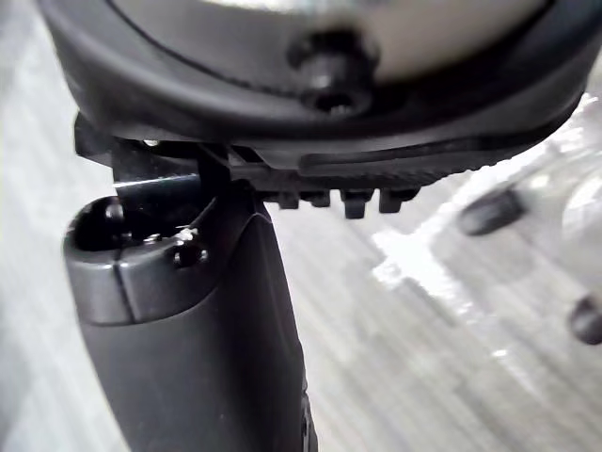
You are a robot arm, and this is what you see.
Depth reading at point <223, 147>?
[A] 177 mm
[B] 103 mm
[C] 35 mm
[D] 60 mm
[D] 60 mm
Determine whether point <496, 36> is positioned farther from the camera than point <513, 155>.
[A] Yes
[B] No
[B] No
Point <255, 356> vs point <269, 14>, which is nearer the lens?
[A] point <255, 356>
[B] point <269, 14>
[B] point <269, 14>
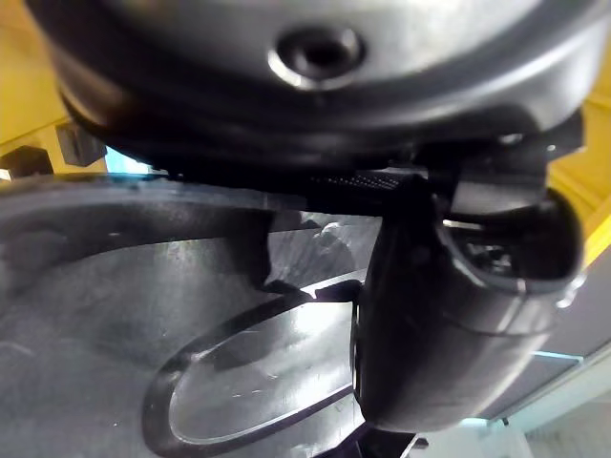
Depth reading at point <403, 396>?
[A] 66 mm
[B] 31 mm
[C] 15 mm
[A] 66 mm
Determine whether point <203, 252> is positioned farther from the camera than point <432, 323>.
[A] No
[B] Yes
[B] Yes
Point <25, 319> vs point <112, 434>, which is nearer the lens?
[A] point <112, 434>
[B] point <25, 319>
[B] point <25, 319>
